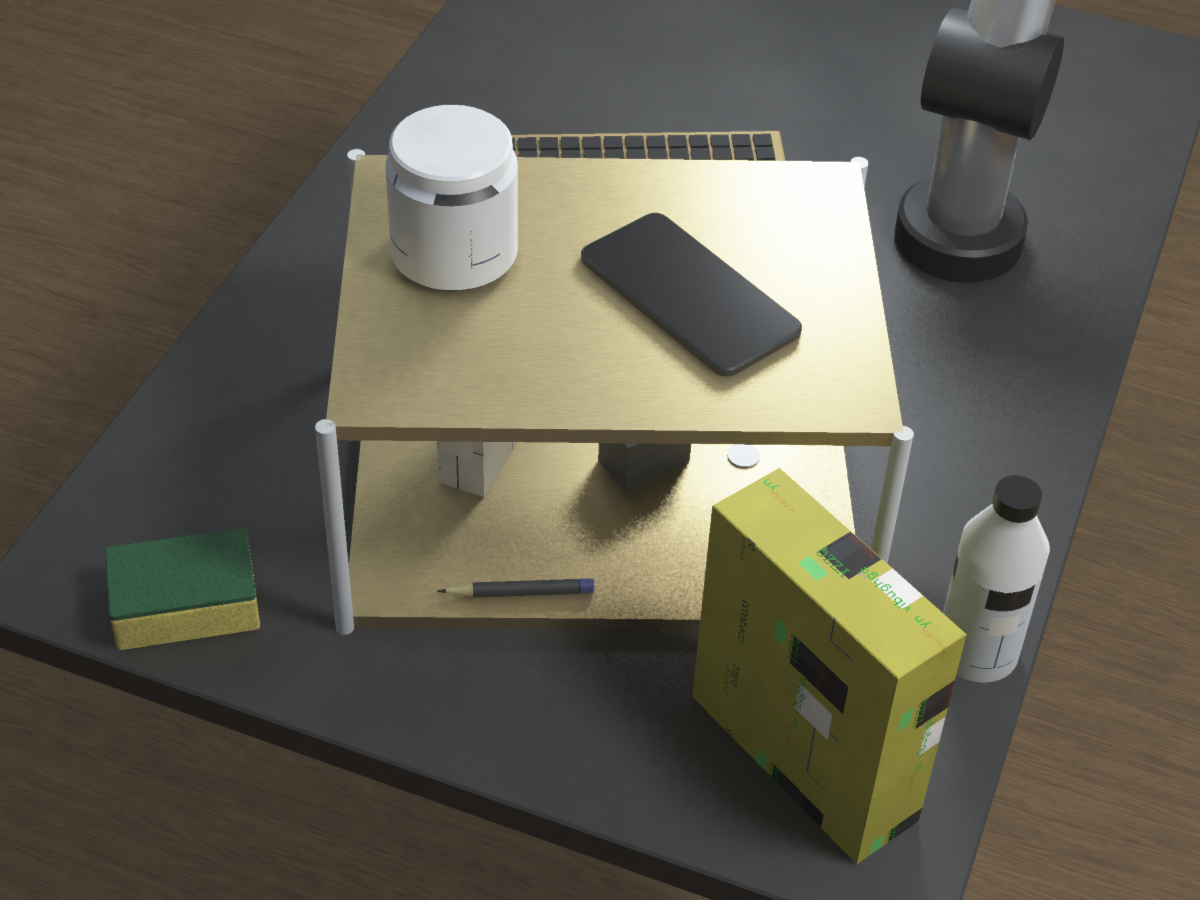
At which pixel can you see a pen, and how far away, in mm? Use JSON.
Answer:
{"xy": [524, 588], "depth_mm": 1424}

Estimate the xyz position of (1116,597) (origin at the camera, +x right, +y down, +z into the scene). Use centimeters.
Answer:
(62.8, 17.9, 245.9)

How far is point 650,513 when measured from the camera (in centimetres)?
148.9

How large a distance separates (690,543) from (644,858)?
0.26m

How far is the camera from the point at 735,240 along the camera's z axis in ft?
4.64

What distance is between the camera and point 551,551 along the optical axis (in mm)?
1461

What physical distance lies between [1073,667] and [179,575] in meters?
1.31

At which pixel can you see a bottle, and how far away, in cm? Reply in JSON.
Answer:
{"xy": [998, 579], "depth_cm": 132.7}

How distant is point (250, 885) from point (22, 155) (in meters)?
1.32

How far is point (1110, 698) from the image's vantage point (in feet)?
7.72

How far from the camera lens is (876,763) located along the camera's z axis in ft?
4.01

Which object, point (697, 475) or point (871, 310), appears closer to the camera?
point (871, 310)

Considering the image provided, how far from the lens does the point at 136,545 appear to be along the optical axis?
1.42m

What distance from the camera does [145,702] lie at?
230.7 centimetres

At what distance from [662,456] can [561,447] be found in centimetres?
8.2

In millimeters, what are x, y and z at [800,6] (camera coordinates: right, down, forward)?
(195, -432, 1973)

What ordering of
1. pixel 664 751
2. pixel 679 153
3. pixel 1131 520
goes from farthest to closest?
pixel 1131 520
pixel 679 153
pixel 664 751

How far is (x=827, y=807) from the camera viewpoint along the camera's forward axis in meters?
1.30

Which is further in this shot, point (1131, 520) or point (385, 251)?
point (1131, 520)
